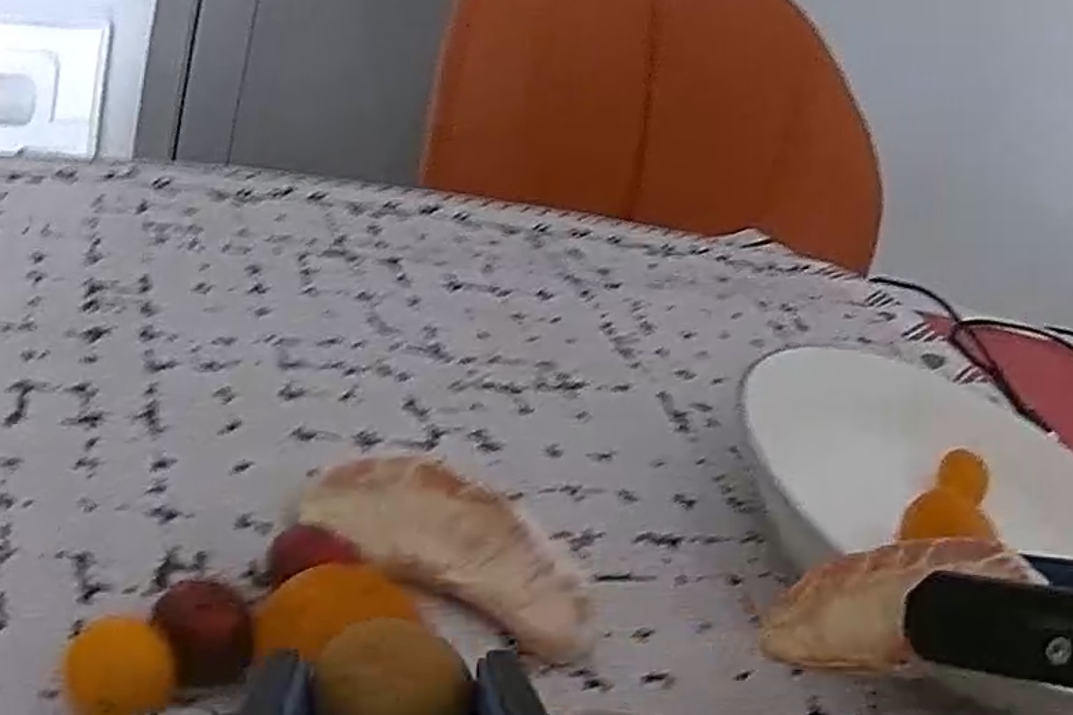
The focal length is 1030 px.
1. Is the list [the small yellow-orange fruit near <121, 667>, the brownish-yellow round fruit near <395, 692>] already sorted by image x from largest to smallest, with x growing rightward?
(A) no (B) yes
A
2. A curtain drawn across the picture starting from the left side would cover which first, the brownish-yellow round fruit near <395, 692> or the small yellow-orange fruit near <121, 667>?
(A) the brownish-yellow round fruit (B) the small yellow-orange fruit
B
